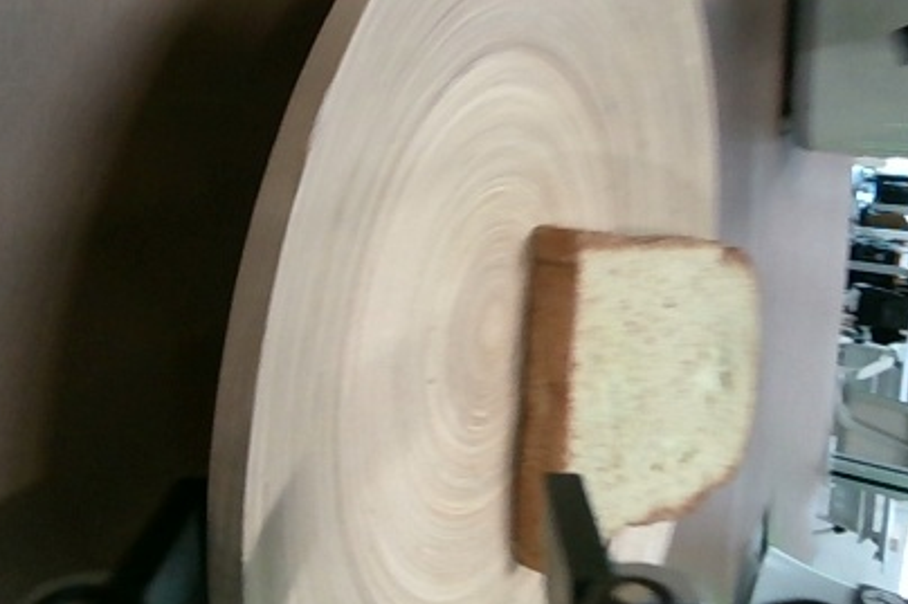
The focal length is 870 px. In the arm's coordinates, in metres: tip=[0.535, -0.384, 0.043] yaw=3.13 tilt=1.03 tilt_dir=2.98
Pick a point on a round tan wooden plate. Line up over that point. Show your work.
Round tan wooden plate: at (509, 70)
Going straight down, the gripper lands at: (310, 490)
Error right in the image ≈ 0.108 m
Error up in the image ≈ 0.074 m
Image right, in the arm's axes = (cos(yaw), sin(yaw)) = (cos(3.13), sin(3.13)) = (-1.000, 0.012)
Image up, in the arm's axes = (-sin(yaw), cos(yaw)) = (-0.012, -1.000)
Move = error right * image right + error up * image up = 0.108 * (-1.000, 0.012) + 0.074 * (-0.012, -1.000) = (-0.109, -0.073) m
Target = tip + move = (0.535, -0.384) + (-0.109, -0.073) = (0.426, -0.457) m
Distance to move = sqrt((-0.109)^2 + (-0.073)^2) = 0.131 m
Lined up to begin with (within 0.02 m)? 0.131 >= 0.02, so no
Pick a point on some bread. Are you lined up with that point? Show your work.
Bread: at (643, 324)
Going straight down, the gripper lands at: (310, 490)
Error right in the image ≈ 0.170 m
Error up in the image ≈ -0.022 m (as if seen from straight overhead; perspective puts the point's pixel above the landing spot)
Image right, in the arm's axes = (cos(yaw), sin(yaw)) = (cos(3.13), sin(3.13)) = (-1.000, 0.012)
Image up, in the arm's axes = (-sin(yaw), cos(yaw)) = (-0.012, -1.000)
Move = error right * image right + error up * image up = 0.170 * (-1.000, 0.012) + (-0.022) * (-0.012, -1.000) = (-0.170, 0.024) m
Target = tip + move = (0.535, -0.384) + (-0.170, 0.024) = (0.365, -0.360) m
Distance to move = sqrt((-0.170)^2 + 0.024^2) = 0.172 m
Lined up (within 0.02 m)? 0.172 >= 0.02, so no
